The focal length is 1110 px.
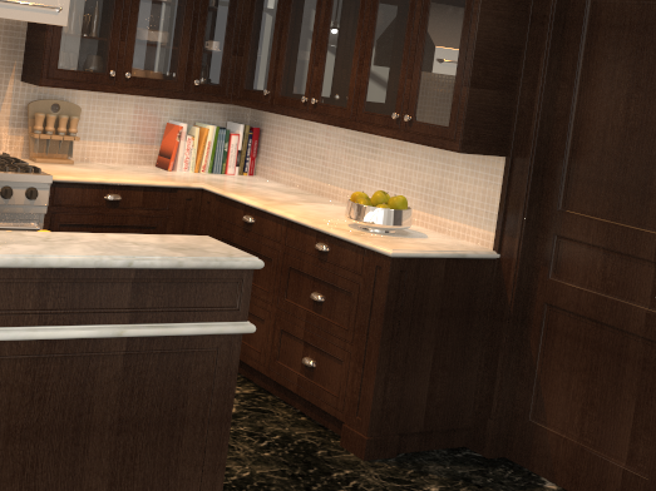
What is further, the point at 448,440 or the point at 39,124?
the point at 39,124

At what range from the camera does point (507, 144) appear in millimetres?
5010

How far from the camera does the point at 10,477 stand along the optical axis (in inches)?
113

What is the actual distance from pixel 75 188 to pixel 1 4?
1.02 meters

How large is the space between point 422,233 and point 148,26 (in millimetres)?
1973

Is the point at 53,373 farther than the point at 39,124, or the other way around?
the point at 39,124

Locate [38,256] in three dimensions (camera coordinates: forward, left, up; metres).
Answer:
(2.75, 0.72, -0.03)

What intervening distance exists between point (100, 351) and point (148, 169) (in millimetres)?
3539

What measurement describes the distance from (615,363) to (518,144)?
40.1 inches

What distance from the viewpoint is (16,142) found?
6.04m

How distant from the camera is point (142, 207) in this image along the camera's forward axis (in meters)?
5.90

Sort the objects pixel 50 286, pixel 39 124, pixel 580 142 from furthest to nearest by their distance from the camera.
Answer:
pixel 39 124 > pixel 580 142 > pixel 50 286

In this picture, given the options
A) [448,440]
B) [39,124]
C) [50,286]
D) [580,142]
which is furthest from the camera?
[39,124]

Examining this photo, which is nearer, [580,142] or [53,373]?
[53,373]

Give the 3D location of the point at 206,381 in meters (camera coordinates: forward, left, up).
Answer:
(3.14, 0.34, -0.38)

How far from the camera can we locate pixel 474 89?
483cm

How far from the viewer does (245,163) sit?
264 inches

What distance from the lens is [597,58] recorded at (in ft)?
15.6

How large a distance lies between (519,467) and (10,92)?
10.7 feet

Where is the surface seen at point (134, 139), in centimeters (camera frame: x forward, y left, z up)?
(645, 114, 62)

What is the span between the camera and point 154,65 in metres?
6.10

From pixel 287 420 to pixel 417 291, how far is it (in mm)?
909

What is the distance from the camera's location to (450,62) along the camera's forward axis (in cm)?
491
